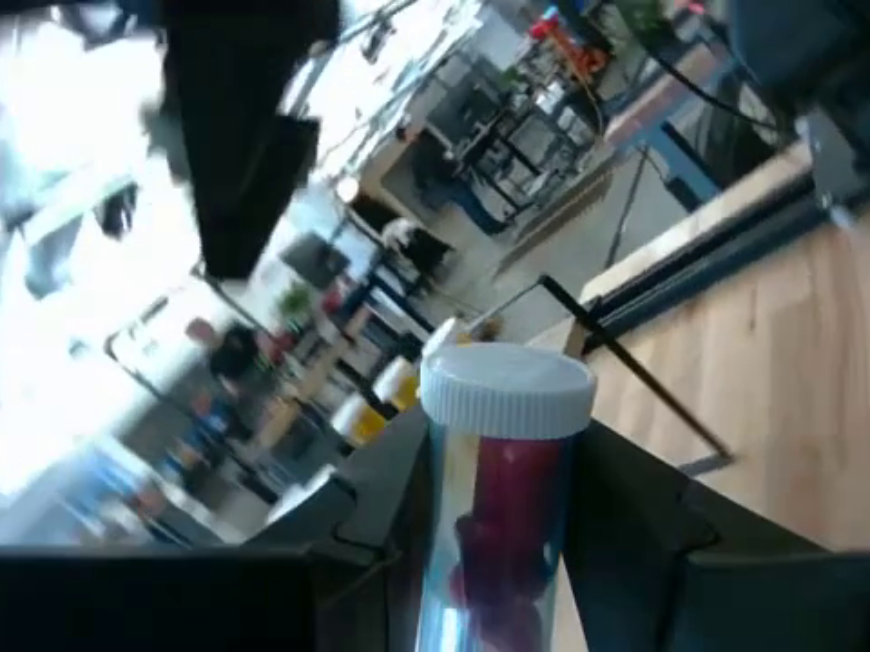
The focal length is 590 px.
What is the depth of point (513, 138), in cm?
518.6
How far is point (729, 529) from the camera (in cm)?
6.2
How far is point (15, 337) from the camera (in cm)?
375.0
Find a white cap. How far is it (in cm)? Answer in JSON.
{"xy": [504, 390], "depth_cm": 8.0}
